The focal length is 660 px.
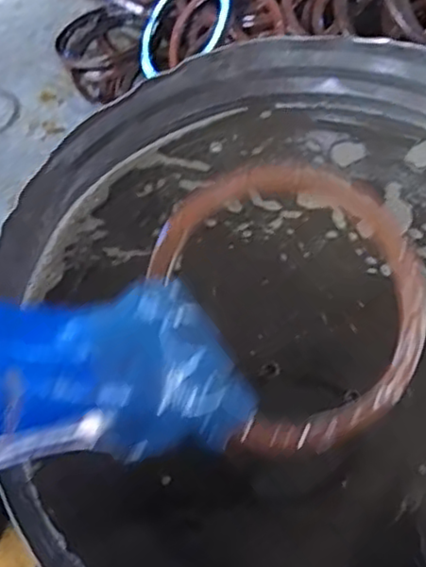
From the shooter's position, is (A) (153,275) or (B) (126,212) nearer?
(A) (153,275)

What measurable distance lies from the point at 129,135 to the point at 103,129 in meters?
0.045

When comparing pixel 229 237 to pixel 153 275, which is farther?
pixel 229 237

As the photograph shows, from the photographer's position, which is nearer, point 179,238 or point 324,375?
point 179,238

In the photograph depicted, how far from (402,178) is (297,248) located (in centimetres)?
14.0

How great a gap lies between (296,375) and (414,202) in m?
0.225

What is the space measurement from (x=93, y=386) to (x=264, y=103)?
0.445 metres

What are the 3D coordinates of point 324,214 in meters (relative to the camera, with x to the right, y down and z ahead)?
(0.114, -0.070, 0.667)

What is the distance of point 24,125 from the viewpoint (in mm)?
1116

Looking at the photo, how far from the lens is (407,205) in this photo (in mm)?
663

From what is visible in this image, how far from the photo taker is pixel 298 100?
73.0cm

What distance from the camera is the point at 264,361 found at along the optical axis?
598 millimetres

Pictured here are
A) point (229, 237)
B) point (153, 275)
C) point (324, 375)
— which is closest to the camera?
point (153, 275)

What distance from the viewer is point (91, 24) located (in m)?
1.169

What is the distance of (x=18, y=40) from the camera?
120.1 centimetres

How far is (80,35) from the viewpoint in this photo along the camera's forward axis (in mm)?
1157

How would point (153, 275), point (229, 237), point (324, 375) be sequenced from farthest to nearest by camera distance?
point (229, 237) > point (324, 375) > point (153, 275)

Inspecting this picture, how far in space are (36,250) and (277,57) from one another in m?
0.309

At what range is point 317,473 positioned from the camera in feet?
2.126

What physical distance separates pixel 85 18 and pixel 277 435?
971 millimetres

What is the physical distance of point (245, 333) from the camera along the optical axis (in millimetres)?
613

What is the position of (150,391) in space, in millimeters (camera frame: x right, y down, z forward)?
(-36, 63, 392)

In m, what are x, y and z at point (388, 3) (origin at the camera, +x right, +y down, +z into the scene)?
(0.253, -0.404, 0.935)
